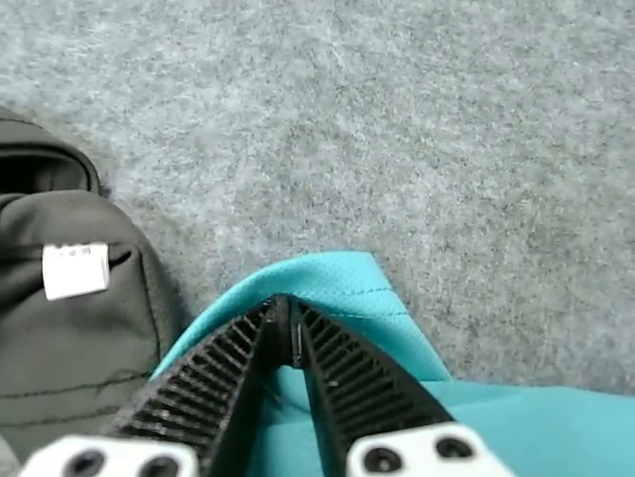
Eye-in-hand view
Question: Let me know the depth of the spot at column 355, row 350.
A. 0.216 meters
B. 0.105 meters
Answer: B

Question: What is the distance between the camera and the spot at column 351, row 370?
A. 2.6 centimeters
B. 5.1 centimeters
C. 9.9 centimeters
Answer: C

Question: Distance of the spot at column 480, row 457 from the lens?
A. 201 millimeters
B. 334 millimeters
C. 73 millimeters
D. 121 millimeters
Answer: C

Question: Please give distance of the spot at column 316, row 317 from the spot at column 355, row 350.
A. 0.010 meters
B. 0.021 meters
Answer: B

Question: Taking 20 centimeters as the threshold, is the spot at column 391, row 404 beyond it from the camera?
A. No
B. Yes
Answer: A

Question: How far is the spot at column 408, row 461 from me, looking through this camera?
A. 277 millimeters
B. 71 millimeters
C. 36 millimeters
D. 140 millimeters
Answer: B

